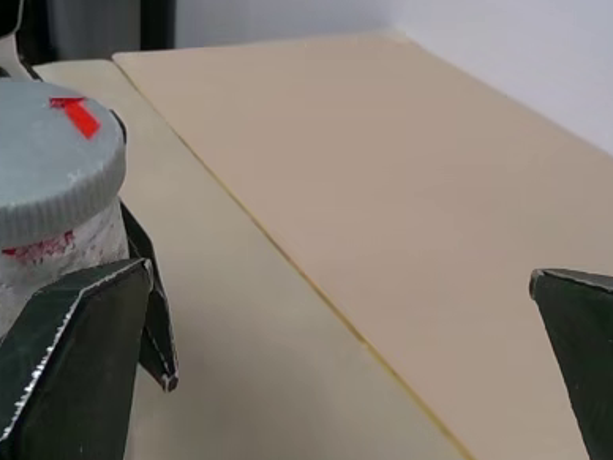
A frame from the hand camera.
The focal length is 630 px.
(1) From the camera, how far is point <135, 65>?
Solution: 0.668 metres.
(2) Can you estimate how far point <135, 65> is from point <32, 223>?
Solution: 0.608 metres.
(3) Could you estimate how much farther point <280, 274> is from the camera than point <112, 380>?
Solution: 0.335 metres.
(4) Please report the distance between the lens and point <76, 169>.
Solution: 0.109 metres.
(5) So how far away from us is point <569, 313> in this picture?
Solution: 0.091 metres.
(6) Depth-wise, which is further back, point <32, 223> or point <463, 70>?
Solution: Point <463, 70>.
(7) How far would I have to move to get from point <463, 70> to point <76, 169> in a straight line?
Solution: 0.759 metres.
